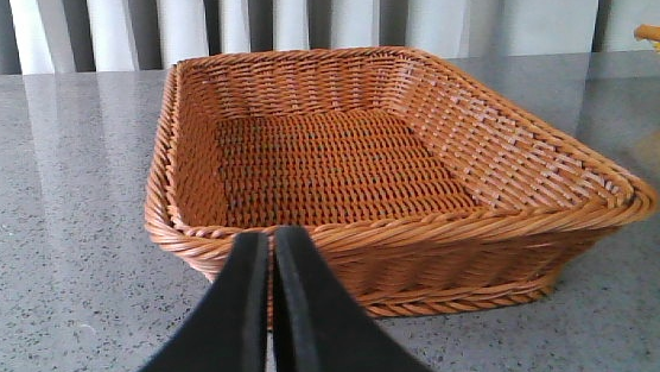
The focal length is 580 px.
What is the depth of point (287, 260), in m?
0.10
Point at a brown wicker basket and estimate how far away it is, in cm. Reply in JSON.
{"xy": [439, 197], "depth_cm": 39.3}
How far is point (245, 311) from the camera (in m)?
0.08
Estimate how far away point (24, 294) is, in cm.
32.1
